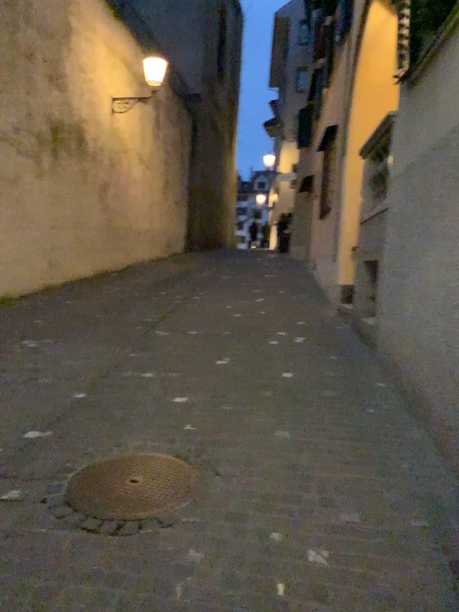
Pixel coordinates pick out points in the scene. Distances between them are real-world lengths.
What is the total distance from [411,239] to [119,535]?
3068 mm

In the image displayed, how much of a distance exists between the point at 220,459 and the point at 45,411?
4.88 feet

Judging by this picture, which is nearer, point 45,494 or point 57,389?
point 45,494

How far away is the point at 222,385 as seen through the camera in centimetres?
449

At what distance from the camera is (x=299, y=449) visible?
10.7 feet

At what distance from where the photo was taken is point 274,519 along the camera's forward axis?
8.28 ft

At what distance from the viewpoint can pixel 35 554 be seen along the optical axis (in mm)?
2195

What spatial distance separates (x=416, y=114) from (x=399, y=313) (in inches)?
61.4

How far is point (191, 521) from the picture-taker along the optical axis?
8.13ft

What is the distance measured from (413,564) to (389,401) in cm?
197

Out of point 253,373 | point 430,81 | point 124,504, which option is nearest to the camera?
point 124,504

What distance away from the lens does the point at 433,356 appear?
3873 millimetres

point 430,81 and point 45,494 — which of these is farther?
point 430,81

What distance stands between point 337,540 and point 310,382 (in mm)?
2239

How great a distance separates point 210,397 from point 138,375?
85cm

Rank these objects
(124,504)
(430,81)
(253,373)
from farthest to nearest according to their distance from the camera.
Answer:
(253,373) > (430,81) > (124,504)

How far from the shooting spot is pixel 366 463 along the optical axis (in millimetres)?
3086

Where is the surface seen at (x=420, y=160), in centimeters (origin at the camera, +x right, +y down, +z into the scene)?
(154, -111, 408)

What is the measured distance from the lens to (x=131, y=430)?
3.53m

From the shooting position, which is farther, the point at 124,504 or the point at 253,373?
the point at 253,373

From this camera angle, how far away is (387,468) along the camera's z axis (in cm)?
304

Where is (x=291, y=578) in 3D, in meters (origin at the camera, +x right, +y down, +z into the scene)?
(0.26, 1.17, 2.14)

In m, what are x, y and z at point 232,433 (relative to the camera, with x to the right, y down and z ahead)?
(0.02, 0.92, 3.51)
